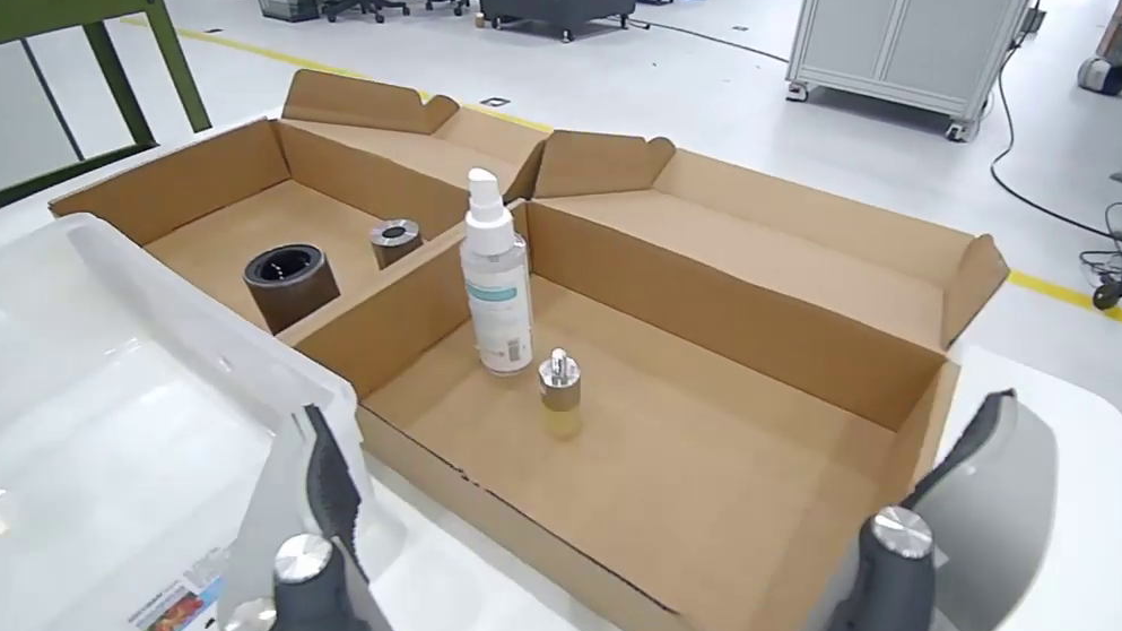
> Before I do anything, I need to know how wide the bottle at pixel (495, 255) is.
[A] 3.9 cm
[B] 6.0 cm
A
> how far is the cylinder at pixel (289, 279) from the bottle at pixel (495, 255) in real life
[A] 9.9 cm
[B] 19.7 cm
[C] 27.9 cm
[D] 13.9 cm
D
